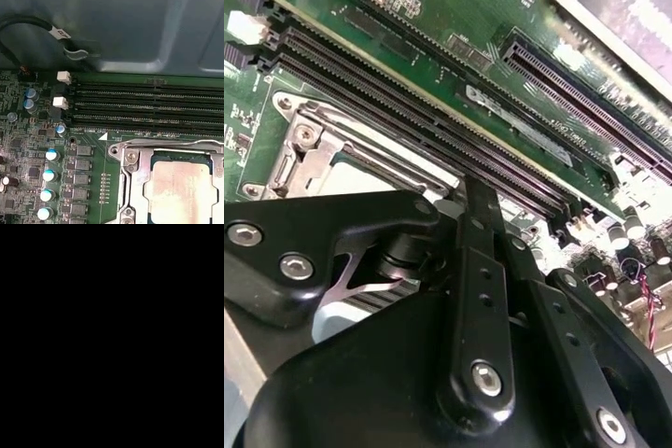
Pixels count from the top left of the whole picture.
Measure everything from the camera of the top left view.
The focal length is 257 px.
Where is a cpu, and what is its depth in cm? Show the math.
Position in the image: (180, 190)
Edges: (144, 194), (217, 194)
Apparent size = 217 - 144 = 73 px
True size ≈ 4.9 cm
Depth = focal length * true size / apparent size = 257 * 4.9 / 73 = 17.3 cm
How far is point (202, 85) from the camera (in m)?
0.20
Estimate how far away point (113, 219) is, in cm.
17.7
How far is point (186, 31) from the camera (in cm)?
15.3
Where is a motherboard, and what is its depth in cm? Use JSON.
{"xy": [22, 114], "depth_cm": 19.9}
